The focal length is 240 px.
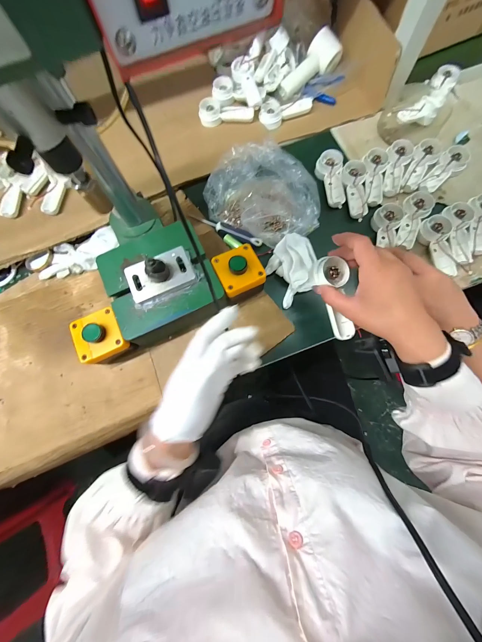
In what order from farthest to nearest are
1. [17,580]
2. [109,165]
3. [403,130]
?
[17,580] → [403,130] → [109,165]

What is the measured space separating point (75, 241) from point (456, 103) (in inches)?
32.67

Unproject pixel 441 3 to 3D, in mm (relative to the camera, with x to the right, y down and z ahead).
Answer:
(308, -489, 371)

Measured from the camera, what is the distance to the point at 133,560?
22.9 centimetres

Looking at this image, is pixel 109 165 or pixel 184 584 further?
pixel 109 165

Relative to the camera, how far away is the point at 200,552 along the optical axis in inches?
8.18

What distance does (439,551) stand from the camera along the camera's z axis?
182 mm

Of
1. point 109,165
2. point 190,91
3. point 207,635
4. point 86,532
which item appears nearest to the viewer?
point 207,635

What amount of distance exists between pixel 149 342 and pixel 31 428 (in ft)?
0.731

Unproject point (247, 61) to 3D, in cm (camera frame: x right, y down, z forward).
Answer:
(1.3, -53.4, 49.5)

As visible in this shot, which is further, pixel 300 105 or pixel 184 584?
pixel 300 105

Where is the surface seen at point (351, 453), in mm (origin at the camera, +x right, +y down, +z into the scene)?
(128, 154, 280)

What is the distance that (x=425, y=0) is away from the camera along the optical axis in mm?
367

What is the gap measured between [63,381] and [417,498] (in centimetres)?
48.7

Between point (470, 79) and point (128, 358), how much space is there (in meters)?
0.909

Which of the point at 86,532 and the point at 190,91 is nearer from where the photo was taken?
the point at 86,532

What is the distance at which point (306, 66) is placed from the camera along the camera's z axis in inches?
20.06

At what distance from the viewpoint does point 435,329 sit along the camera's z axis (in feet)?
0.828

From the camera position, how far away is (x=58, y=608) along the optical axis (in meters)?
0.248

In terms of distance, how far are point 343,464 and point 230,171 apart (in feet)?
1.629

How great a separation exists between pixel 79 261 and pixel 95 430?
0.934 ft

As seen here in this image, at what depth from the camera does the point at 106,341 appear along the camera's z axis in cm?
35.4

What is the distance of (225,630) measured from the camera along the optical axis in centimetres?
15.7
